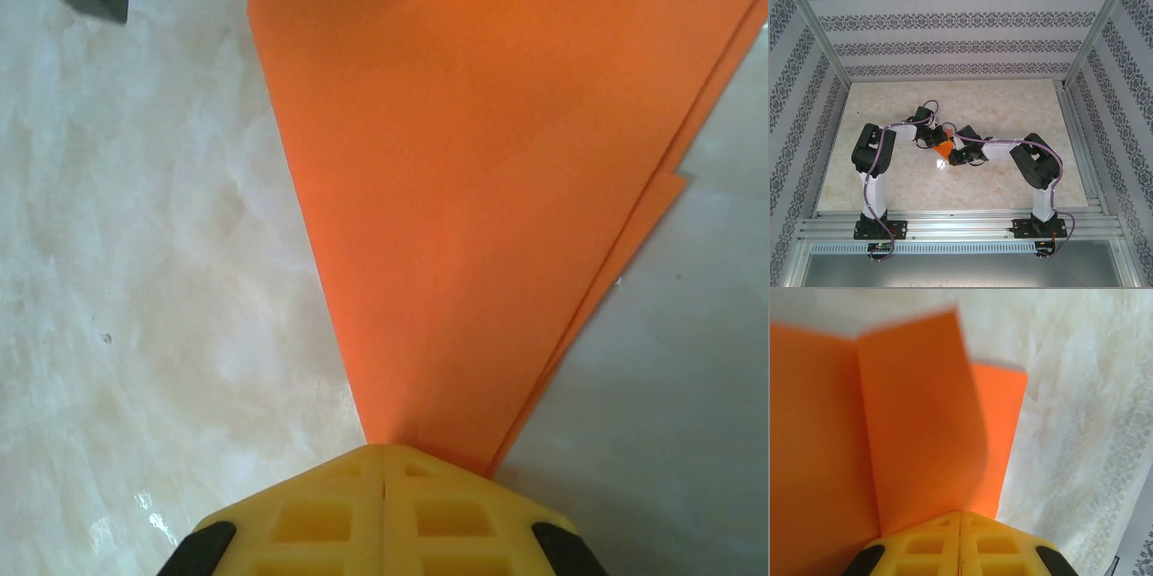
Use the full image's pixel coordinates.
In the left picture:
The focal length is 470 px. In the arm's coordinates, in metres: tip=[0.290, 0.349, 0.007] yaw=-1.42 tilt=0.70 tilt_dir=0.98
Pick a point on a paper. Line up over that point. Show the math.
Paper: at (480, 216)
Spot straight below the gripper: (389, 469)
Offset right in the picture ≈ 0.020 m
Offset up in the picture ≈ 0.049 m
Picture right, in the arm's axes = (cos(yaw), sin(yaw)) = (cos(-1.42), sin(-1.42)) = (0.150, -0.989)
Picture up, in the arm's axes = (-sin(yaw), cos(yaw)) = (0.989, 0.150)
Move = offset right × picture right + offset up × picture up = 0.020 × (0.150, -0.989) + 0.049 × (0.989, 0.150) = (0.051, -0.012) m
Target = tip + move = (0.290, 0.349) + (0.051, -0.012) = (0.341, 0.337) m
Length of the move = √(0.051² + (-0.012)²) = 0.052 m
Lined up before moving (within 0.02 m)? 0.052 ≥ 0.02, so no
